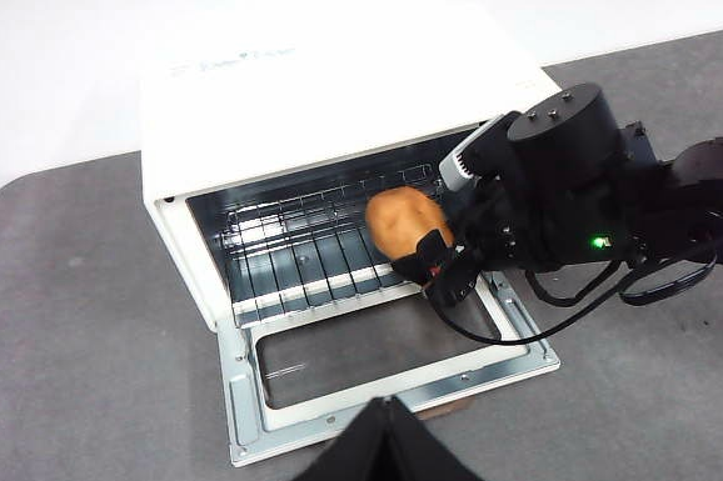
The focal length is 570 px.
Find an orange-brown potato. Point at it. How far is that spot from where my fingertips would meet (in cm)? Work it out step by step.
Where the fingertips would meet: at (389, 437), depth ≈ 12.3 cm
Orange-brown potato: at (402, 215), depth ≈ 48.5 cm
Forward = object depth - fingertip depth = 48.5 - 12.3 = 36.2 cm
Right of the fingertips ≈ 1.4 cm
Down from the fingertips ≈ -10.3 cm
Distance = sqrt(forward^2 + right^2 + down^2) = sqrt(36.2^2 + 1.4^2 + (-10.3)^2) = 37.7 cm
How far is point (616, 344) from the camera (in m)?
0.56
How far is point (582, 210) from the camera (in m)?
0.36
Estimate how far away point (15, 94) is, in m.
0.73
